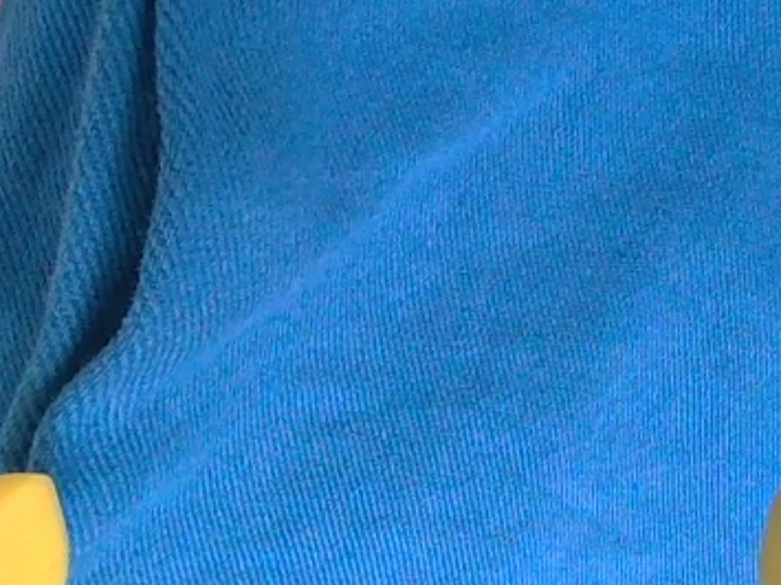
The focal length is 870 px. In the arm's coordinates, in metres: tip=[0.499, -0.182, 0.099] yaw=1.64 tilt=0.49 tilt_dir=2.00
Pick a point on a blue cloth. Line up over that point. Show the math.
Blue cloth: at (328, 322)
Where the gripper would land: (260, 324)
Error right in the image ≈ 0.015 m
Error up in the image ≈ -0.005 m
Image right, in the arm's axes = (cos(yaw), sin(yaw)) = (cos(1.64), sin(1.64)) = (-0.069, 0.998)
Image up, in the arm's axes = (-sin(yaw), cos(yaw)) = (-0.998, -0.069)
Move = error right · image right + error up · image up = 0.015 · (-0.069, 0.998) + (-0.005) · (-0.998, -0.069) = (0.004, 0.015) m
New position = tip + move = (0.499, -0.182) + (0.004, 0.015) = (0.503, -0.167) m
Distance to move = √(0.004² + 0.015²) = 0.016 m
Lined up to begin with (within 0.02 m)? 0.016 < 0.02, so yes
